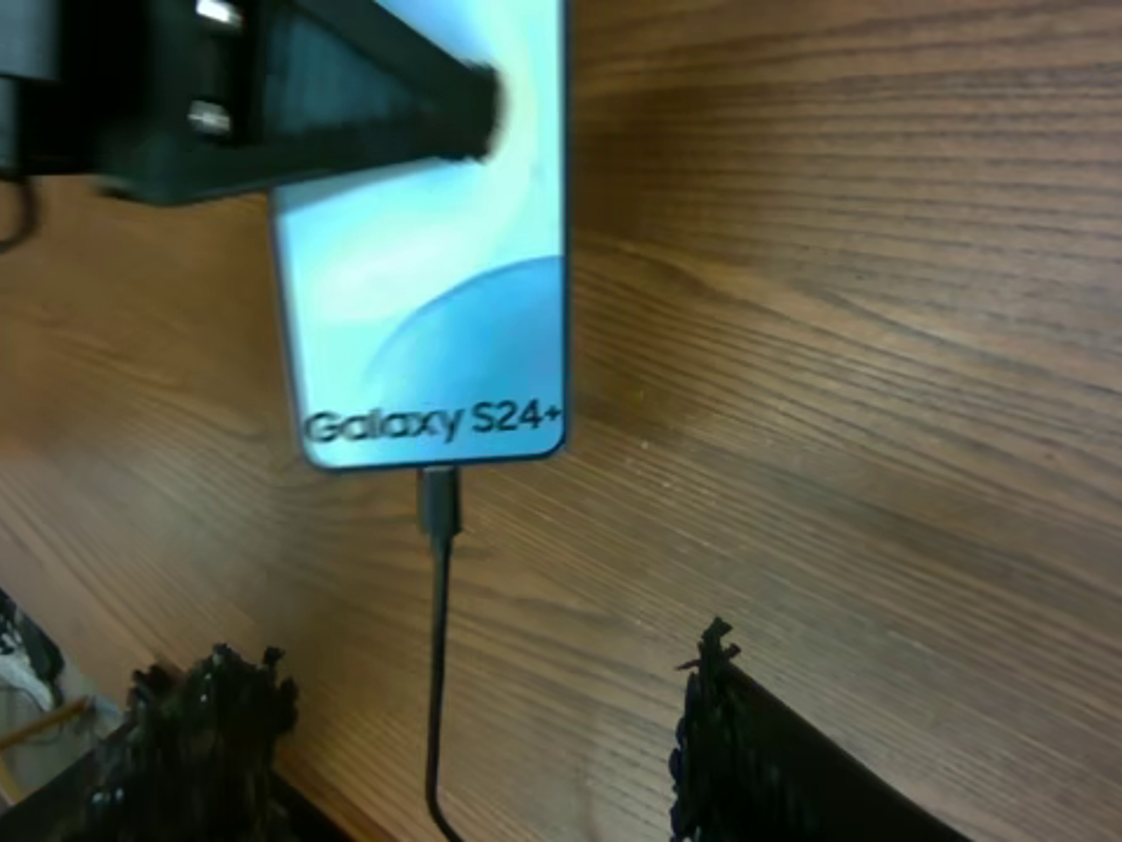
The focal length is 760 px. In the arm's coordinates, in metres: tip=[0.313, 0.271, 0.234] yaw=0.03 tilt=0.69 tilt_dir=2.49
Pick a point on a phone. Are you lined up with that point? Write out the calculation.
Phone: pixel (421, 246)
Going straight down, the gripper lands at: (821, 500)
Error right in the image ≈ -0.071 m
Error up in the image ≈ 0.078 m
Image right, in the arm's axes = (cos(yaw), sin(yaw)) = (cos(0.03), sin(0.03)) = (1.000, 0.030)
Image up, in the arm's axes = (-sin(yaw), cos(yaw)) = (-0.030, 1.000)
Move = error right * image right + error up * image up = -0.071 * (1.000, 0.030) + 0.078 * (-0.030, 1.000) = (-0.073, 0.076) m
Target = tip + move = (0.313, 0.271) + (-0.073, 0.076) = (0.240, 0.347) m
Distance to move = sqrt((-0.073)^2 + 0.076^2) = 0.105 m
Lined up (within 0.02 m)? 0.105 >= 0.02, so no
